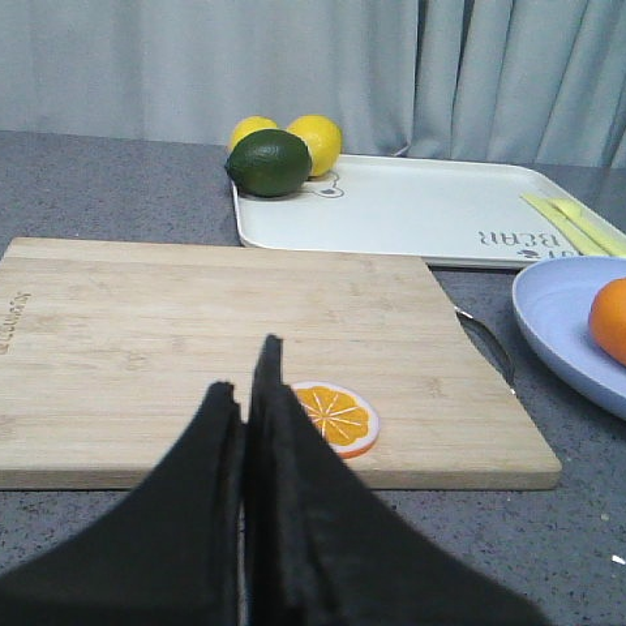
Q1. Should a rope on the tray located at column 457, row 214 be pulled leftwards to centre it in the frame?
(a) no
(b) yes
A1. (b) yes

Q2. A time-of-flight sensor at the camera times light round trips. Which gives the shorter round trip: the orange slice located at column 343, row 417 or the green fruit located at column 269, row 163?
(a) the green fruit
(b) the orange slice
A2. (b) the orange slice

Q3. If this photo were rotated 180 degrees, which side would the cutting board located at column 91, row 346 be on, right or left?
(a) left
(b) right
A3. (b) right

